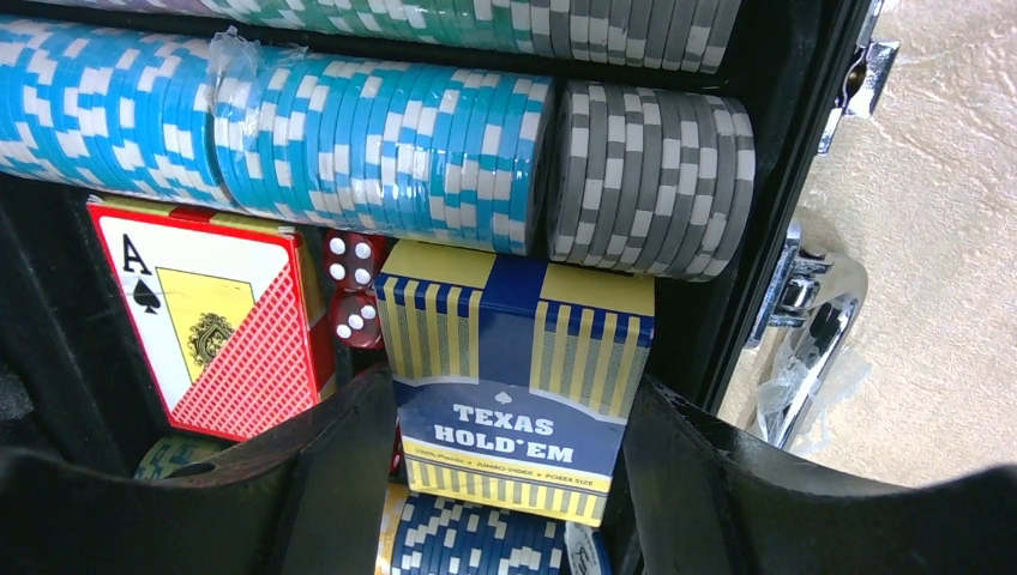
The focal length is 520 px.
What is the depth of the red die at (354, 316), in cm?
15.4
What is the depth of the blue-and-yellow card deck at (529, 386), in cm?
13.3
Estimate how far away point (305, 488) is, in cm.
8.0
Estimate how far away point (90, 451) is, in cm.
18.8
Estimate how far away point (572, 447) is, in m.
0.141
